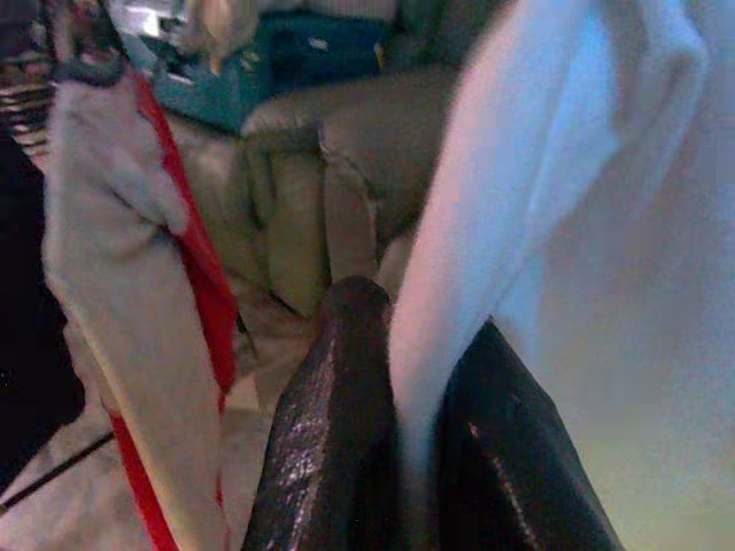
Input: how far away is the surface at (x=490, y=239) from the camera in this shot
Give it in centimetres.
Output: It's roughly 6.0 centimetres from the lens.
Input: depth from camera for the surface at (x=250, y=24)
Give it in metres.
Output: It's roughly 0.825 metres from the lens.
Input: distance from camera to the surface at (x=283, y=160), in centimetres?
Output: Around 87.6 centimetres.
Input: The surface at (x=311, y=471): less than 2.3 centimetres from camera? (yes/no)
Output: No.
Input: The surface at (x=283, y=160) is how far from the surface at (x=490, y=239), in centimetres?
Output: Just about 86.3 centimetres.
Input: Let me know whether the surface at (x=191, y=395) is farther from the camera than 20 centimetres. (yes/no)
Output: Yes.
